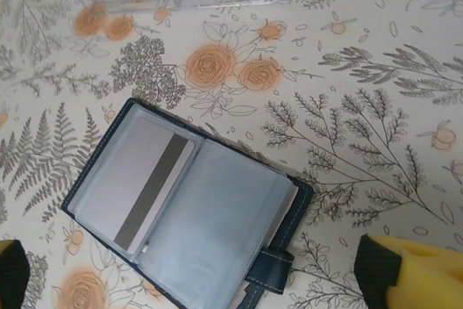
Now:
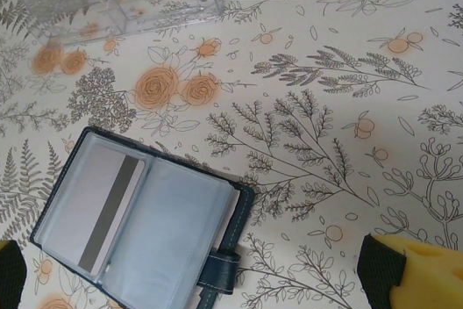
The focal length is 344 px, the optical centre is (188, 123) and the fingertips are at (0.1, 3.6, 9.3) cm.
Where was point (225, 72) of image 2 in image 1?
[289, 59]
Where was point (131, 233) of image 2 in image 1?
[174, 215]
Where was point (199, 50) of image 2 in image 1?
[261, 32]
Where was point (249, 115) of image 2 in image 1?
[313, 108]
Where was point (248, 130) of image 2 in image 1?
[310, 124]
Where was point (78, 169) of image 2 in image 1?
[120, 141]
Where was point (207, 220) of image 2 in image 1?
[260, 213]
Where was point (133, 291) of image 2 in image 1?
[173, 276]
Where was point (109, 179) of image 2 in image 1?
[153, 156]
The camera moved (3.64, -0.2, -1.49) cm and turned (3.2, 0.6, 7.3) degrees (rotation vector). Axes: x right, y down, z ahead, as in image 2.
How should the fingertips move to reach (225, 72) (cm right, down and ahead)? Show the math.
Same point in image 1: (289, 59)
Lens distortion: small
Corrected for the turn = (289, 59) rotated by (-3.2, -0.6, -7.3) degrees = (277, 67)
Shift in x = 277 − 225 = 52 px
Pixels from centre = 277 − 188 = 89 px
Depth = (focal length × move right − pixels from centre × move ahead) ÷ shift = (344 × 3.64 − 89 × (-1.49)) ÷ 52 = (1252.16 − (-132.61)) ÷ 52 = 1384.77 ÷ 52 = 26.6 cm
Right of the camera = (x − centre x) × depth ÷ focal length = (225 − 188) × 26.6 ÷ 344 = 2.9 cm
Down from the camera = (y − centre y) × depth ÷ focal length = (72 − 123) × 26.6 ÷ 344 = -3.9 cm
From the fingertips = (right, down, depth) − fingertips = (2.9, -3.9, 26.6) − (0.1, 3.6, 9.3) = (2.8, -7.5, 17.3) cm
Between the fingers? no
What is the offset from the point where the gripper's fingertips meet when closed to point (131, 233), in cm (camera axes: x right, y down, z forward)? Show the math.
Same point in image 1: (174, 215)
Lens distortion: small
Corrected for the turn = (174, 215) rotated by (-3.2, -0.6, -7.3) degrees = (183, 237)
Shift in x = 183 − 131 = 52 px
Pixels from centre = 183 − 188 = -5 px
Depth = (focal length × move right − pixels from centre × move ahead) ÷ shift = (344 × 3.64 − (-5) × (-1.49)) ÷ 52 = (1252.16 − 7.45) ÷ 52 = 1244.71 ÷ 52 = 23.9 cm
Right of the camera = (x − centre x) × depth ÷ focal length = (131 − 188) × 23.9 ÷ 344 = -4.0 cm
Down from the camera = (y − centre y) × depth ÷ focal length = (233 − 123) × 23.9 ÷ 344 = 7.6 cm
From the fingertips = (right, down, depth) − fingertips = (-4.0, 7.6, 23.9) − (0.1, 3.6, 9.3) = (-4.1, 4.0, 14.6) cm
Between the fingers? no
